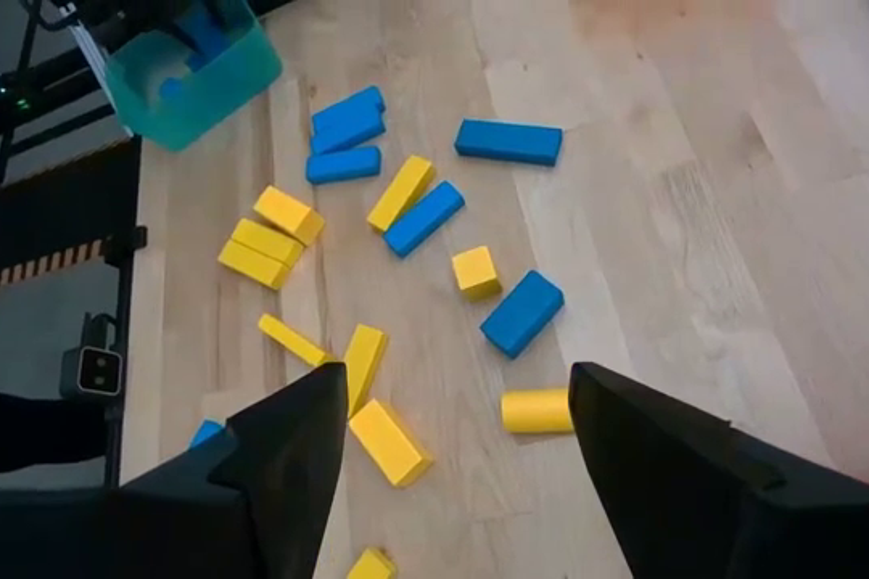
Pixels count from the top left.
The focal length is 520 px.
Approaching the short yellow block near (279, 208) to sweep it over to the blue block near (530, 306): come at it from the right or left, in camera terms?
Left
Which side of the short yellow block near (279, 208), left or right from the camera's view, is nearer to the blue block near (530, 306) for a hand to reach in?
Right
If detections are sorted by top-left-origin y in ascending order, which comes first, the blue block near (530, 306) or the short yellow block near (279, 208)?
The short yellow block
